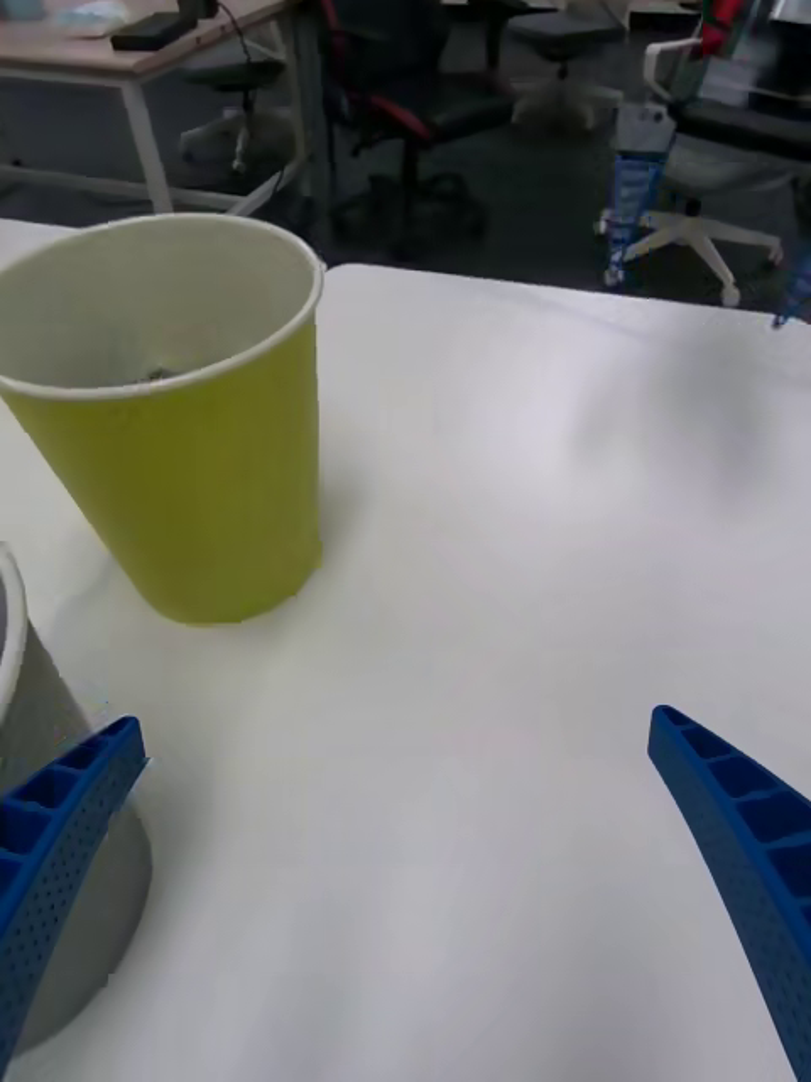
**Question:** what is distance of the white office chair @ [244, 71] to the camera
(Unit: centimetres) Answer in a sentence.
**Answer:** In camera coordinates, the white office chair @ [244, 71] has a depth of 240.8 cm.

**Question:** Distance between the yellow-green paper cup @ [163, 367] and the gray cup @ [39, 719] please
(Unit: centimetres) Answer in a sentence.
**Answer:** The straight-line distance between the yellow-green paper cup @ [163, 367] and the gray cup @ [39, 719] is 33.4 cm.

